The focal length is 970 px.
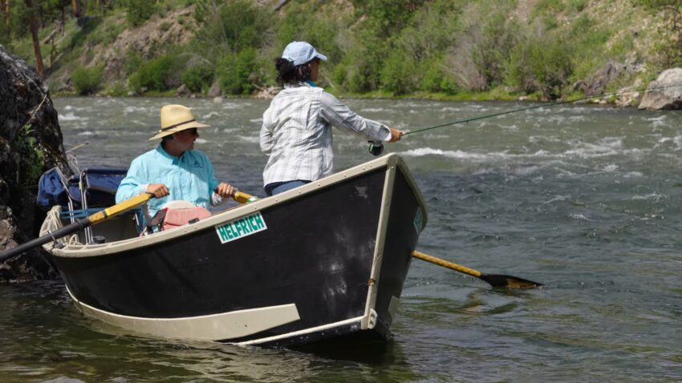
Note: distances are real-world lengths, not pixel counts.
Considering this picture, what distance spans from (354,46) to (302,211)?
2292 inches

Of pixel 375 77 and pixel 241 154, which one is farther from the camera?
pixel 375 77

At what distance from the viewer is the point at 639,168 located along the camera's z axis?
17.9 meters

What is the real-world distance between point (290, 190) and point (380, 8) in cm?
6047

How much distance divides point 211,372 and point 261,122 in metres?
28.0

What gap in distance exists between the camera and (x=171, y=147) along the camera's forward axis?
709 centimetres

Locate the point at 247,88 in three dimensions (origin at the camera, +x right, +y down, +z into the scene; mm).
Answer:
(-6577, -7255, 68500)

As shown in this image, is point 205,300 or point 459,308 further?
point 459,308

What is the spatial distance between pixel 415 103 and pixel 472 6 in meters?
16.1

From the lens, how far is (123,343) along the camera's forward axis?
7137 mm

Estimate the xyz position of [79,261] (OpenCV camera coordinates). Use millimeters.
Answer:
(-1920, 516, 7156)

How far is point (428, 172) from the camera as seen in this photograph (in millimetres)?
18469

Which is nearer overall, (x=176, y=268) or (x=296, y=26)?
(x=176, y=268)

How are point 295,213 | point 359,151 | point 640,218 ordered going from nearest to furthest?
point 295,213
point 640,218
point 359,151

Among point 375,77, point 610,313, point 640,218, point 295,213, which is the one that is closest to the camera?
point 295,213

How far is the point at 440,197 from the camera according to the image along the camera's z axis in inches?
601

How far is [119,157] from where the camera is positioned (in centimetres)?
2162

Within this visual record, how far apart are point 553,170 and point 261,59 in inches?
2145

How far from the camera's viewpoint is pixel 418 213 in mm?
6777

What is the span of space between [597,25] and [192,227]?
45.3 meters

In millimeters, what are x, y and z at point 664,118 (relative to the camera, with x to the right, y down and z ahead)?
(9535, -2162, 28672)

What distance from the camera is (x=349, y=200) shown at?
611 centimetres

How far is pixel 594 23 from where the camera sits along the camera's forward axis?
48.9 meters
